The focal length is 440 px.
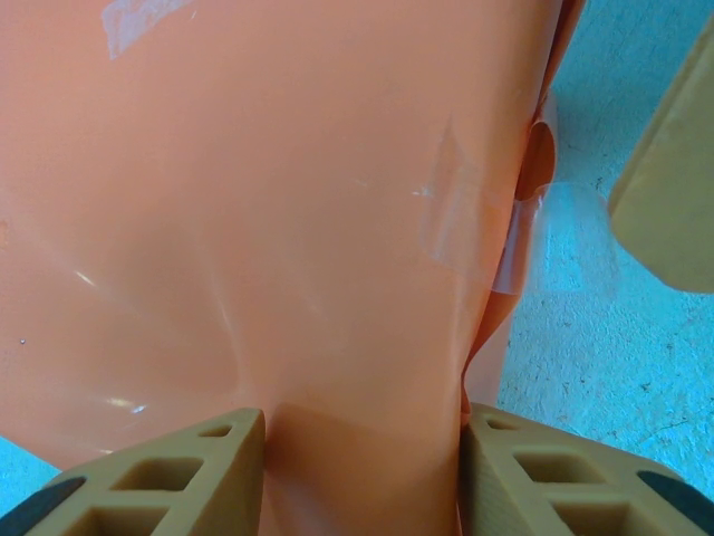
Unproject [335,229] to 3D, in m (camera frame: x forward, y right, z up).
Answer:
(0.089, -0.004, 0.007)

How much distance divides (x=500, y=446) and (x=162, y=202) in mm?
95

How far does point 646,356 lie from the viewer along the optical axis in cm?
12.6

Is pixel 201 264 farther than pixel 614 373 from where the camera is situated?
No

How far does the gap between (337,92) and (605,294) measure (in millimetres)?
101

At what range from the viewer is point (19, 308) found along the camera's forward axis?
12.9 centimetres

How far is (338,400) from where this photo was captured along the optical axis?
0.083m

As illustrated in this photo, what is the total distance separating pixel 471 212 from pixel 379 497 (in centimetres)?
5.4

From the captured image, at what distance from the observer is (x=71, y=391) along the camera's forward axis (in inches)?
4.73

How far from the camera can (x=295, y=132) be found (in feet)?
0.315

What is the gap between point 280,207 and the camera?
0.313 ft

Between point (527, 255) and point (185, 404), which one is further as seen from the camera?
point (527, 255)

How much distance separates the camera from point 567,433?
2.96 inches

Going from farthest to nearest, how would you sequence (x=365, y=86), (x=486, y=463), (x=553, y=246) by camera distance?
(x=553, y=246), (x=365, y=86), (x=486, y=463)

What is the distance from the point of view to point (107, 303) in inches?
4.56

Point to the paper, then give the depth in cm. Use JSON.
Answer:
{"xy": [279, 223], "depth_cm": 9.5}

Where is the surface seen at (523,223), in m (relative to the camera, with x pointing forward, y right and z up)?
(0.145, 0.057, 0.014)
